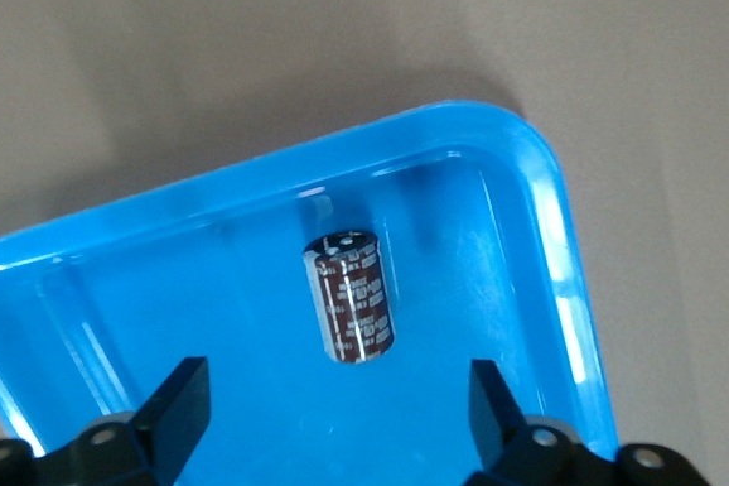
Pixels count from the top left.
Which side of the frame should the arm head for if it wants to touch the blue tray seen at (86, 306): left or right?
Left

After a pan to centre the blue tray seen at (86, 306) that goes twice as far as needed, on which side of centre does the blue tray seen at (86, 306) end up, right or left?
Right

